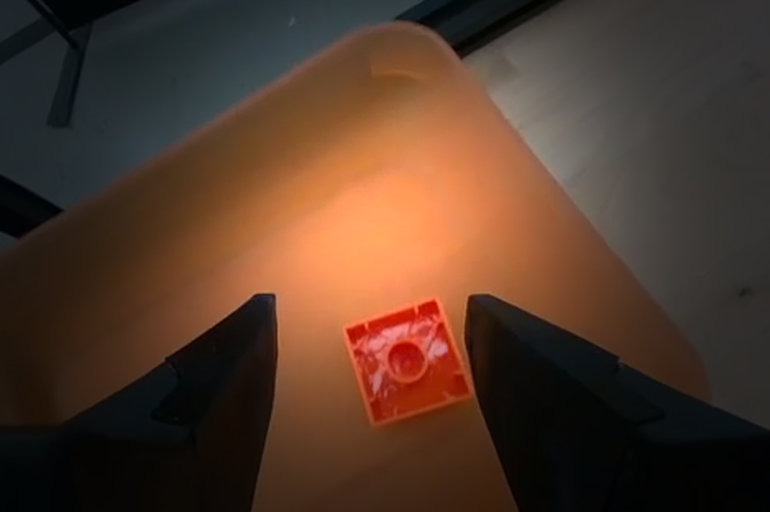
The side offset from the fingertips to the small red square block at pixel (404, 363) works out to 1.7cm right.
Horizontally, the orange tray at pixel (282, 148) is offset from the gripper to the left.
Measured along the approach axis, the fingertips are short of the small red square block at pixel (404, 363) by 5.3cm.
